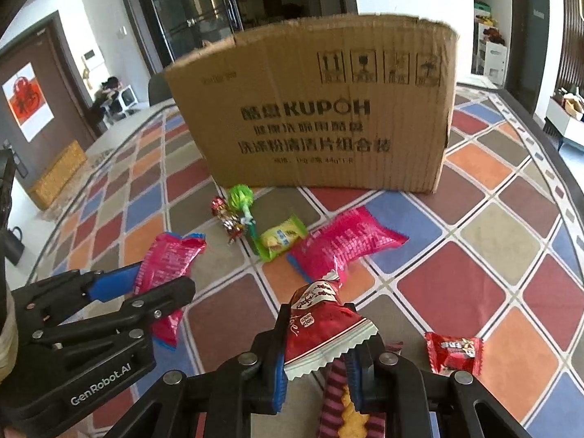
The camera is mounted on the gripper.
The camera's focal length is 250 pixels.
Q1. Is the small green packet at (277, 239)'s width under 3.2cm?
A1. Yes

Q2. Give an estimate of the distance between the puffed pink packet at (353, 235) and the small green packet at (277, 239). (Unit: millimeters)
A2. Around 60mm.

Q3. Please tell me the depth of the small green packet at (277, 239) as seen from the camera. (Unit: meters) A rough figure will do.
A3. 0.19m from the camera.

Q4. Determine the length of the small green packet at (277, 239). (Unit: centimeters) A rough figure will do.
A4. Around 4cm long.

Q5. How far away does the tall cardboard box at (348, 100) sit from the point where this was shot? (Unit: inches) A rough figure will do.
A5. Maybe 6in.

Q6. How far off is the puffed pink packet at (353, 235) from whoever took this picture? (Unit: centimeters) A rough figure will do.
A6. Roughly 17cm.

